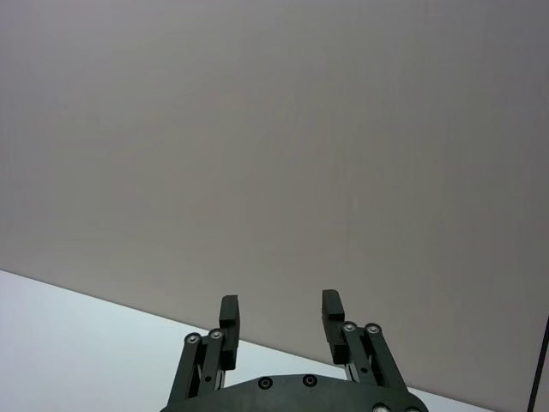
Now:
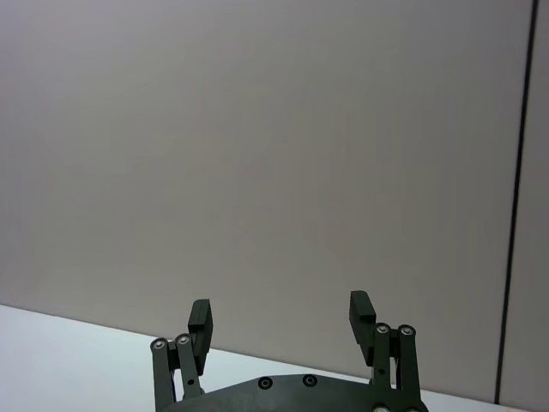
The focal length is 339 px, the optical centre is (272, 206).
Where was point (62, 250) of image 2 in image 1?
[66, 216]
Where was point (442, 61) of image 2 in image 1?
[511, 24]
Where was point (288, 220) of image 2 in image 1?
[311, 199]
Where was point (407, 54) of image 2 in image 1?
[469, 15]
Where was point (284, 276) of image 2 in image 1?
[301, 261]
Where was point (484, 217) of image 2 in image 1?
[539, 211]
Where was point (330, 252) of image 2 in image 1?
[355, 238]
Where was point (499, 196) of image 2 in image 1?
out of view
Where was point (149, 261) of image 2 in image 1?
[156, 234]
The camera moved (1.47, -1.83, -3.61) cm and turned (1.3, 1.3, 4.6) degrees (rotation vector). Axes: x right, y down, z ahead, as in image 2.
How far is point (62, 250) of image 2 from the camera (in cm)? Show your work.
In image 1: (66, 216)
Lens distortion: small
Without the rotation = (66, 216) rotated by (-1.3, -1.3, -4.6) degrees = (57, 241)
Parallax in y = 241 - 250 = -9 px, too small to triangulate
Depth: about 56.9 cm
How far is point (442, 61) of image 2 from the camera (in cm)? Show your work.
In image 1: (511, 24)
Lens distortion: small
Without the rotation = (511, 24) rotated by (-1.3, -1.3, -4.6) degrees = (482, 19)
Parallax in y = 19 - 61 = -42 px
Pixels from centre = 19 - 206 = -187 px
Depth = (focal length * move down - pixels from centre * move ahead) / parallax = (339 * (-1.83) - (-187) * (-3.61)) / (-42) = (-620.37 - 675.07) / (-42) = -1295.44 / (-42) = 30.8 cm
